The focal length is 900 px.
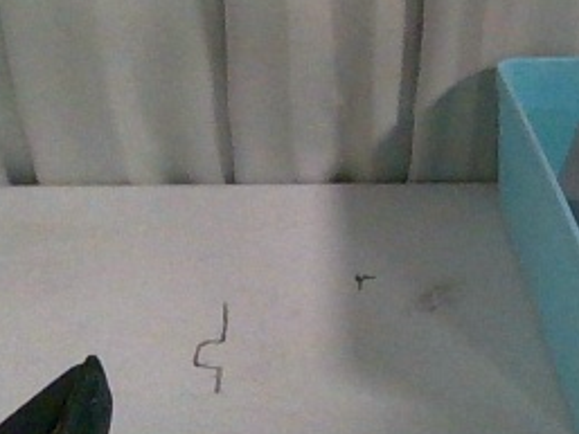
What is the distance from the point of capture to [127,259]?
1.866 ft

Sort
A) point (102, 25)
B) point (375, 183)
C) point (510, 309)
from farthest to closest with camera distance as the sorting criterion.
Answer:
point (375, 183) > point (102, 25) > point (510, 309)

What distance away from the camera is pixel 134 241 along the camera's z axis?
1.917 ft

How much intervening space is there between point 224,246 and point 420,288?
0.424ft

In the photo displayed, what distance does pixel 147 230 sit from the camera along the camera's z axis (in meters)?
0.596

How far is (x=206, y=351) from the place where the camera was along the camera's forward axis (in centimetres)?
49.7

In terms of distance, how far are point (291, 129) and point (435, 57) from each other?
0.358ft

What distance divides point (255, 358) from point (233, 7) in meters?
0.212

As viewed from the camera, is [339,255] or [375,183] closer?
[339,255]

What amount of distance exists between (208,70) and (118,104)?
6.3 cm

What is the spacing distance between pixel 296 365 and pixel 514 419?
0.387 feet

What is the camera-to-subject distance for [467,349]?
487mm

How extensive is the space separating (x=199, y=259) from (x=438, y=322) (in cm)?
15.5

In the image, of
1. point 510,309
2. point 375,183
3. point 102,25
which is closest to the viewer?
point 510,309

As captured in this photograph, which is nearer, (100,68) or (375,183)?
(100,68)

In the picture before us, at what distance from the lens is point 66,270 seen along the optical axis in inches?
22.16

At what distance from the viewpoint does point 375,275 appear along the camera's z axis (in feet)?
1.782

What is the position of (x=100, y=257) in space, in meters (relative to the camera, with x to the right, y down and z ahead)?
(-0.116, 0.025, 0.572)

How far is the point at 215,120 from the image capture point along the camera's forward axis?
612 millimetres

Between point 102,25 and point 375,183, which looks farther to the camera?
point 375,183

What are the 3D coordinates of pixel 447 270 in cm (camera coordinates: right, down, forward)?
(9.7, 3.3, 54.4)

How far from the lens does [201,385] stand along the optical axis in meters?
0.476

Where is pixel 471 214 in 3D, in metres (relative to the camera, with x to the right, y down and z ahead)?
(0.122, -0.002, 0.593)
